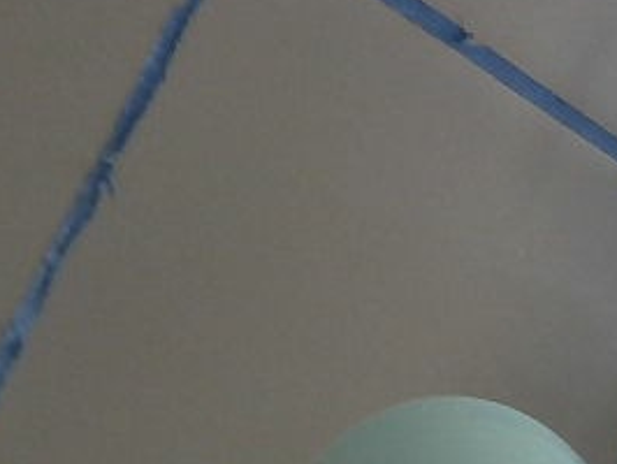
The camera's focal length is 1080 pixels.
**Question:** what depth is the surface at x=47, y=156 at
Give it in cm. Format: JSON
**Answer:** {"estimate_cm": 36.3}

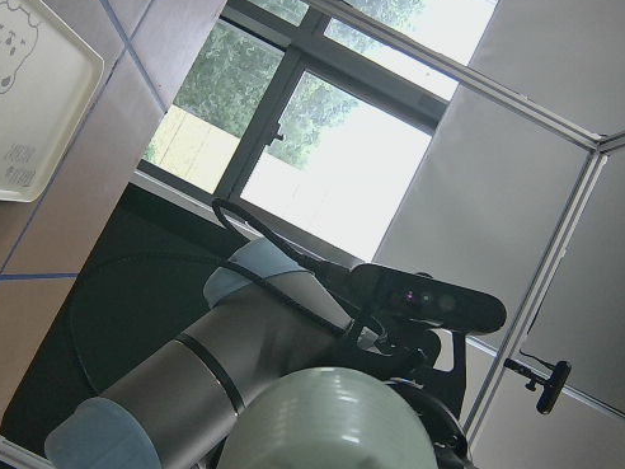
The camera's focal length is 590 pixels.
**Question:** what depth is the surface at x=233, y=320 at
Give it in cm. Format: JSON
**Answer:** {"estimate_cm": 39.0}

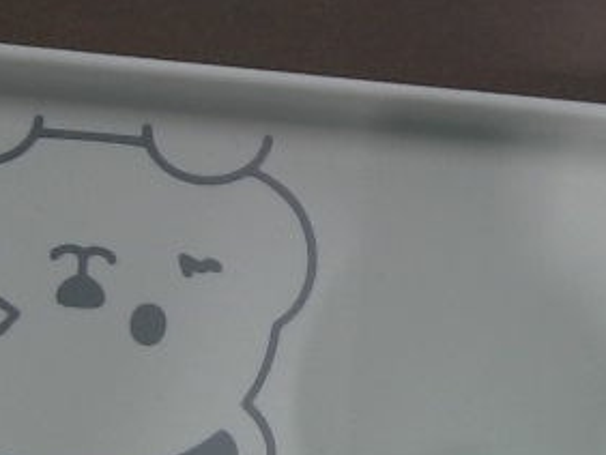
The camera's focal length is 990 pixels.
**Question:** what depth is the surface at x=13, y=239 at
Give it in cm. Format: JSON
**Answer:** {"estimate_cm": 21.1}

